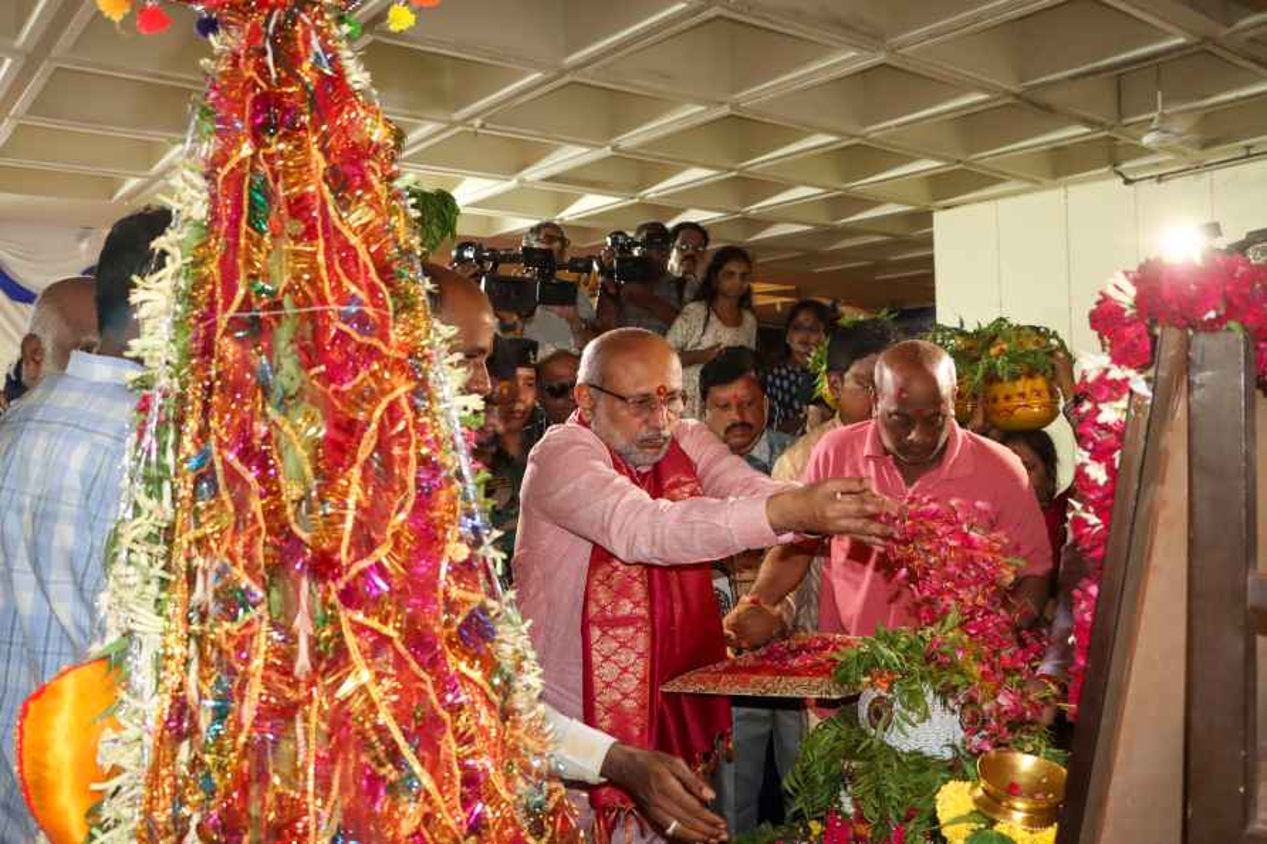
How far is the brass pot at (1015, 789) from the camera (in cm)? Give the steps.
Opposite edges: (976, 789), (1065, 789)
True size ~ 13.5 cm
Size in the image = 1065 - 976 = 89 px
Focal length ~ 1100 px
Depth = focal length * true size / size in the image = 1100 * 13.5 / 89 = 166.9 cm
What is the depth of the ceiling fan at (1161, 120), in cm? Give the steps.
Opposite edges: (1161, 91), (1161, 149)
True size ~ 34.9 cm
Size in the image = 149 - 91 = 58 px
Depth = focal length * true size / size in the image = 1100 * 34.9 / 58 = 661.9 cm
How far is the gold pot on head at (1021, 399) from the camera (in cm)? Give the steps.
Opposite edges: (982, 402), (1061, 402)
True size ~ 30.9 cm
Size in the image = 1061 - 982 = 79 px
Depth = focal length * true size / size in the image = 1100 * 30.9 / 79 = 430.3 cm
